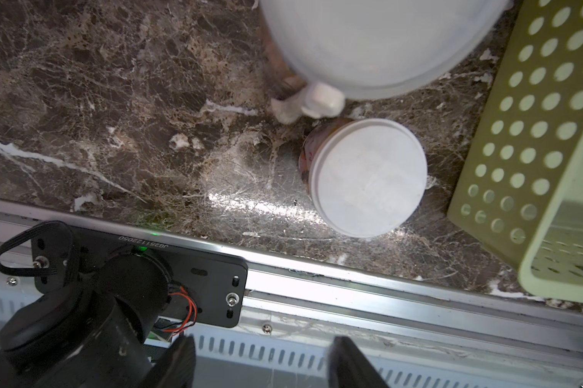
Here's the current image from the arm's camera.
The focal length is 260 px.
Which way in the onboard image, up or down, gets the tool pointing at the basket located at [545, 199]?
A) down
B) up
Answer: B)
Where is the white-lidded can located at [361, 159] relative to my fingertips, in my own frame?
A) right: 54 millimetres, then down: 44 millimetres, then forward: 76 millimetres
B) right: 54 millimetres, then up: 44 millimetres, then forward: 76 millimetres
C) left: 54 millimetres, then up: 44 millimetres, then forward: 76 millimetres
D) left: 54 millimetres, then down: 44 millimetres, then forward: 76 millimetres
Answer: B)
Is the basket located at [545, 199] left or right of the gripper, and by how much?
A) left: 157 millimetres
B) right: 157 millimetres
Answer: B)
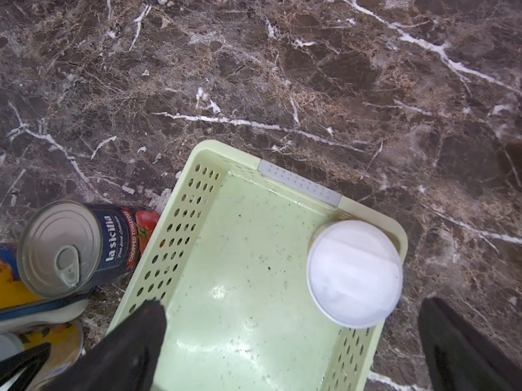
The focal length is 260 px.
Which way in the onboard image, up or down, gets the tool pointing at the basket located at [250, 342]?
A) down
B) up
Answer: A)
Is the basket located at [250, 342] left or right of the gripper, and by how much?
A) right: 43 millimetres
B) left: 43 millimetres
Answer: B)
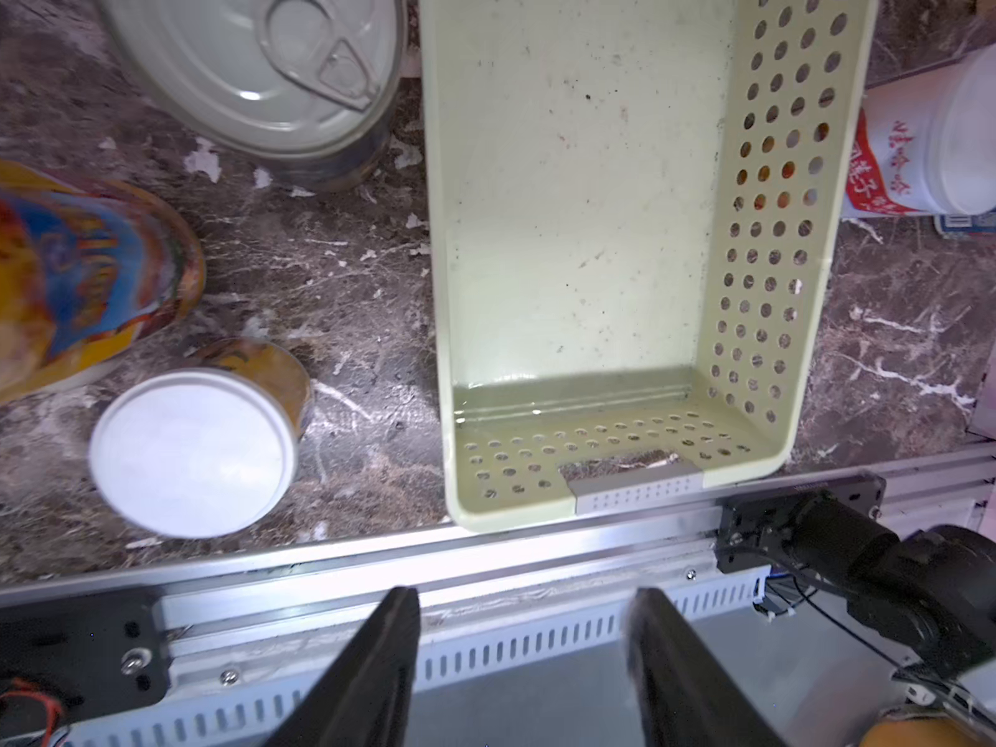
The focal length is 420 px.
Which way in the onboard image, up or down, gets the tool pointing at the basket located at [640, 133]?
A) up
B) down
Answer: A)
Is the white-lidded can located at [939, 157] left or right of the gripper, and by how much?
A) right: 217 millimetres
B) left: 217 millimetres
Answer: A)
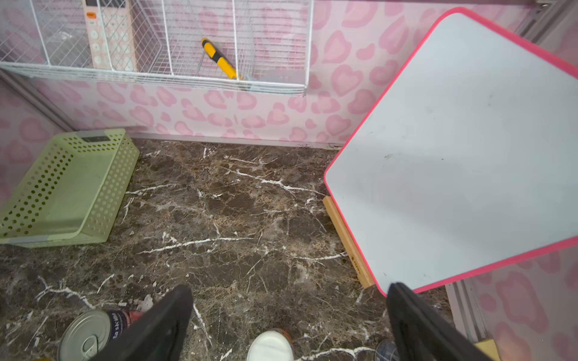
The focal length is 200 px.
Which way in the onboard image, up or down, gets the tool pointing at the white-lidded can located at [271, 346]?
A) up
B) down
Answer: B)
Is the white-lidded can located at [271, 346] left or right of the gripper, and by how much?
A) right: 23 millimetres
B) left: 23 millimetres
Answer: B)
